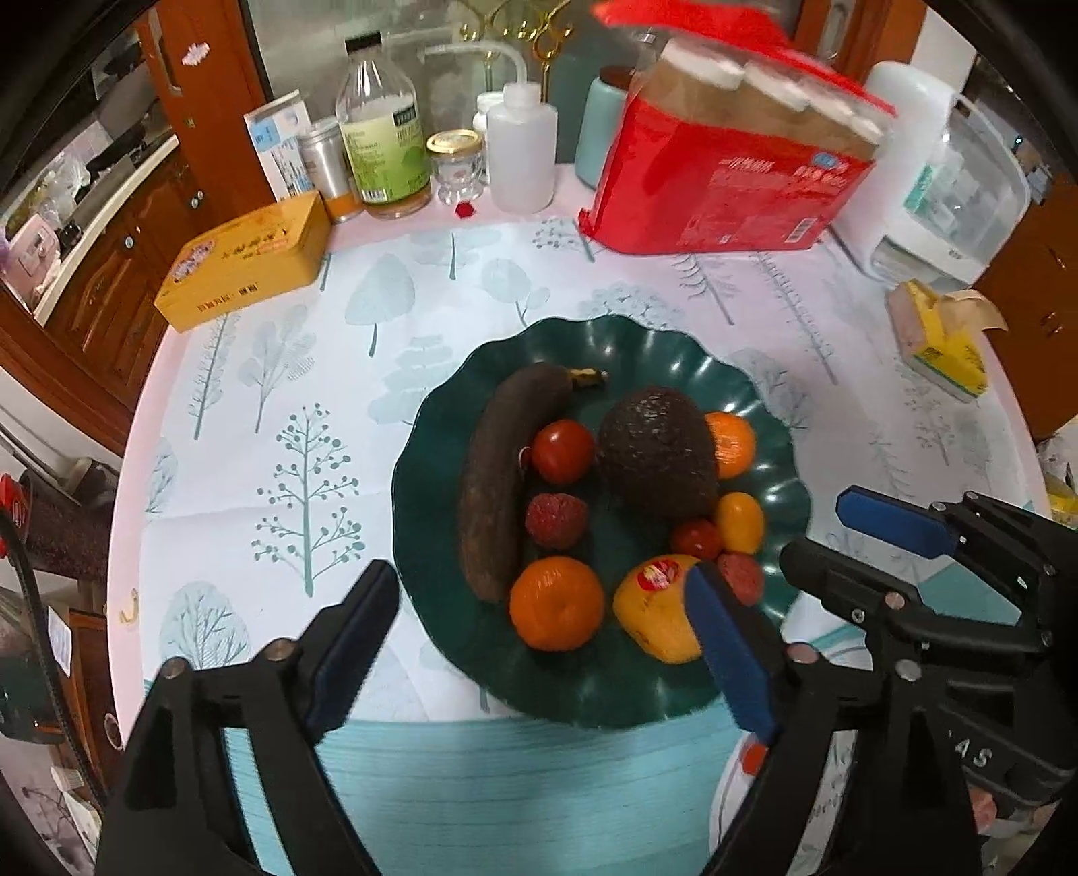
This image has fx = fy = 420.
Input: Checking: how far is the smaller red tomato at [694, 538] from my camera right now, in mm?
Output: 202 mm
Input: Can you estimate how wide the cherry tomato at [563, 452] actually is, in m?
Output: 0.035 m
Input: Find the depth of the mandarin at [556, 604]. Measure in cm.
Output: 17.8 cm
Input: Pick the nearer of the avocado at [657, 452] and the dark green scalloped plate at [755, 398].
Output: The avocado
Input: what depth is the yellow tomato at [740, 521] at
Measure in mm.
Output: 202 mm
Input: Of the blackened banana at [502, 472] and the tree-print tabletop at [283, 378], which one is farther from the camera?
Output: The tree-print tabletop
